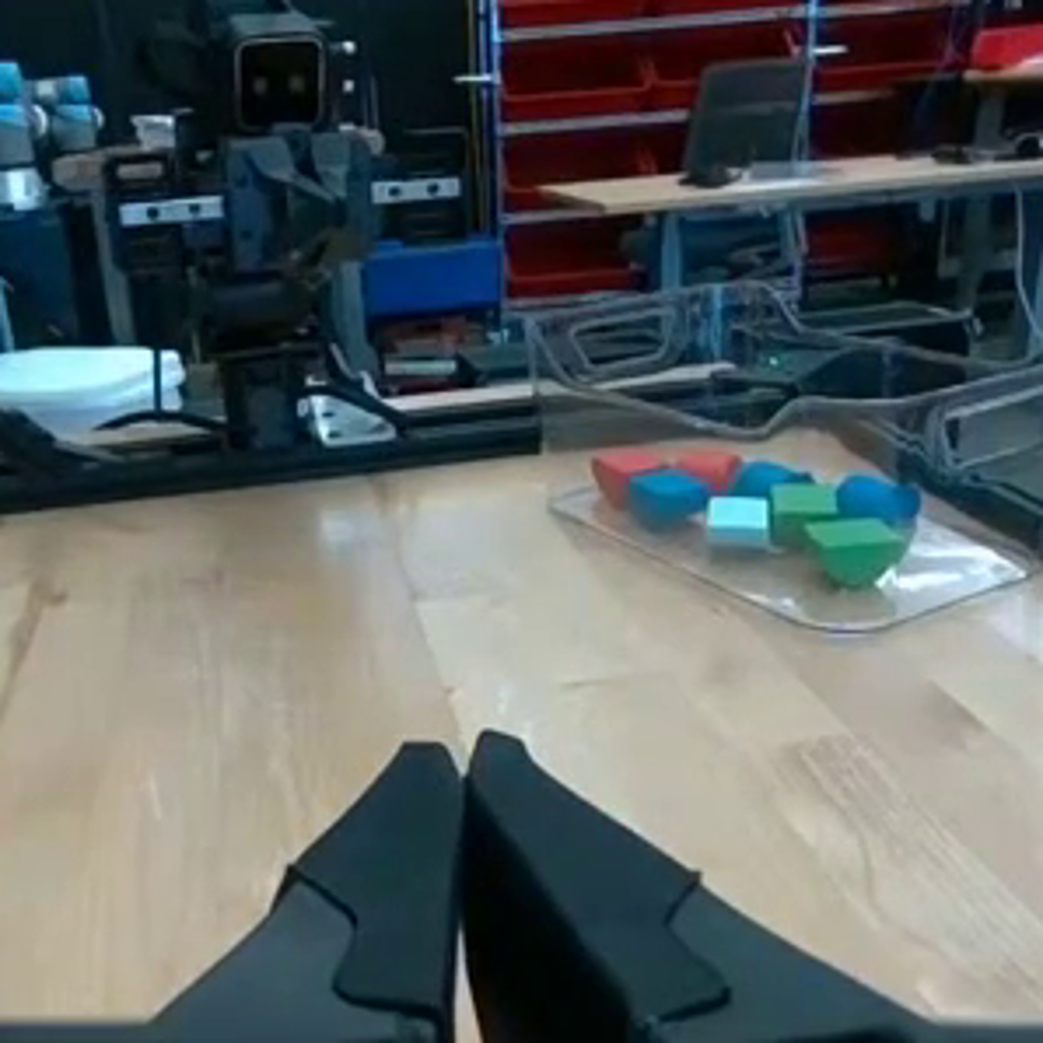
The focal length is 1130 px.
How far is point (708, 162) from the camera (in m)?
3.54
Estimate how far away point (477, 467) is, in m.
0.73
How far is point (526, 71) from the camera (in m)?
3.90
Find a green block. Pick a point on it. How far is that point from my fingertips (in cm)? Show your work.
Where the fingertips would meet: at (465, 782), depth ≈ 10.9 cm
Green block: at (859, 547), depth ≈ 51.9 cm
Ahead = object depth - fingertip depth = 51.9 - 10.9 = 41.0 cm
Right of the fingertips ≈ 22.1 cm
Down from the fingertips ≈ -3.8 cm
Total distance = √(ahead² + right² + down²) = √(41.0² + 22.1² + (-3.8)²) = 46.7 cm
